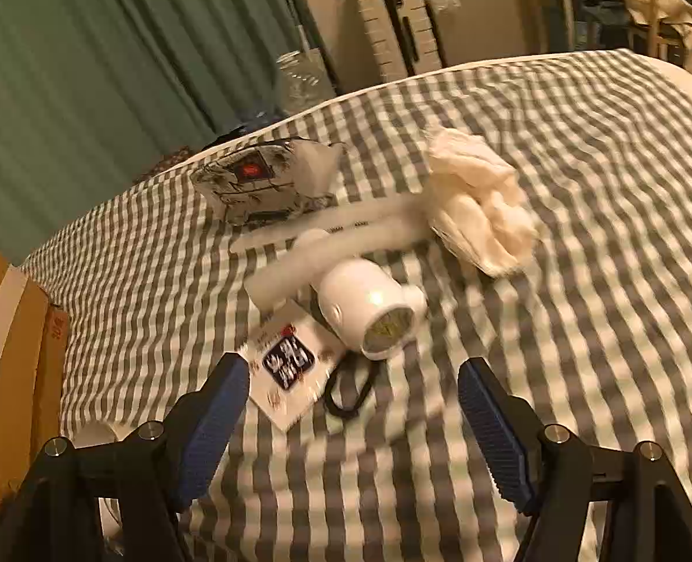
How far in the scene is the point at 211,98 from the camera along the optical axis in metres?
1.796

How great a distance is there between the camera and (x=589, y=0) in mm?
799

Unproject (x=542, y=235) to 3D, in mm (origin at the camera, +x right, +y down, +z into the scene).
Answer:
(118, -26, 191)

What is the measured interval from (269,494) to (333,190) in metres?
0.217

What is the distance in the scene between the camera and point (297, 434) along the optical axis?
0.609ft

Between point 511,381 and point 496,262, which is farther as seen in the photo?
point 496,262

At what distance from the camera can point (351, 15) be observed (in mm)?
1428

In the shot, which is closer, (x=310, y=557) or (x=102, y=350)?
(x=310, y=557)

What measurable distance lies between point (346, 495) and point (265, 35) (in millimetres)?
2008

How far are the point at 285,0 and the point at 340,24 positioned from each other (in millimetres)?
324

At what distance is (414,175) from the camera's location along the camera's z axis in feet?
0.841

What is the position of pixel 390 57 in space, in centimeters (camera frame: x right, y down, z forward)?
(18.0, -93.1, 128.1)

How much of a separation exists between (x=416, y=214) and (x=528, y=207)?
0.249 feet

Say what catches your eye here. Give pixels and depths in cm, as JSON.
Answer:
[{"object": "flat white printed packet", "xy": [290, 369], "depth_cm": 20.7}, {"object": "white hair dryer", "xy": [366, 305], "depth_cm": 17.4}, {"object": "crumpled cream cloth", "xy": [477, 206], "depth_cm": 18.9}]

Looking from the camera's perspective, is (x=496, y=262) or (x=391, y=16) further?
(x=391, y=16)

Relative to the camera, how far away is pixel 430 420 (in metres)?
0.167

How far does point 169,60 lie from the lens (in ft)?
5.119

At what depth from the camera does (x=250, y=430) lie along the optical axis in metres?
0.195
